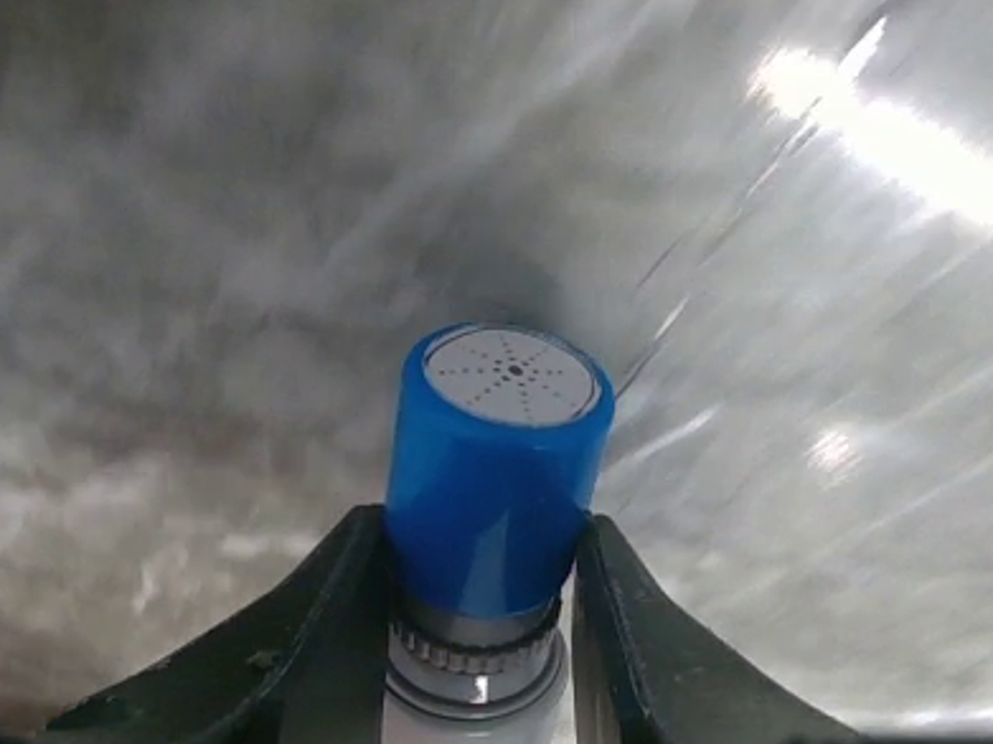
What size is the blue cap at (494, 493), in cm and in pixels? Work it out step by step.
Physical span ≈ 3.9 cm
Opposite edges: (479, 618), (516, 329)
Apparent span = sqrt((516 - 479)^2 + (618 - 329)^2) = 291 px
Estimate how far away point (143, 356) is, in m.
0.151
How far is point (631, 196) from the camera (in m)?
0.133
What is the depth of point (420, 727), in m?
0.142
